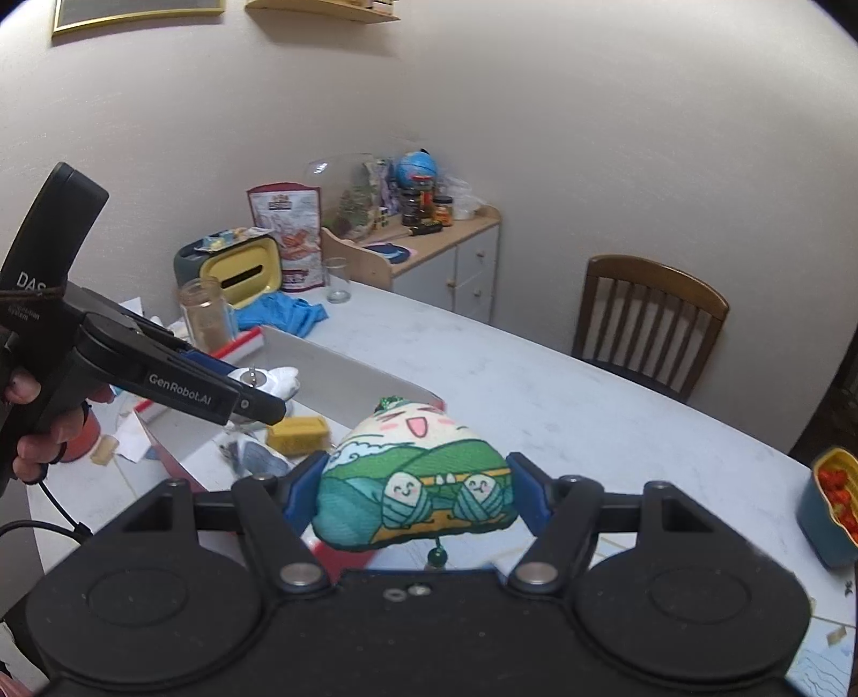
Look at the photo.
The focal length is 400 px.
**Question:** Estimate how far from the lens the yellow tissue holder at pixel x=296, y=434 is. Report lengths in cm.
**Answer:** 43.8 cm.

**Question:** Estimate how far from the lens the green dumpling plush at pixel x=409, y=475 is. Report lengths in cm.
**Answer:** 11.6 cm.

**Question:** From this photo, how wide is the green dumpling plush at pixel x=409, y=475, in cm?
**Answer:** 5.9 cm.

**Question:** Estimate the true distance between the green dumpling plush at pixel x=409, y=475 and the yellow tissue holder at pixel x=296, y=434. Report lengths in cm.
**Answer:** 35.4 cm.

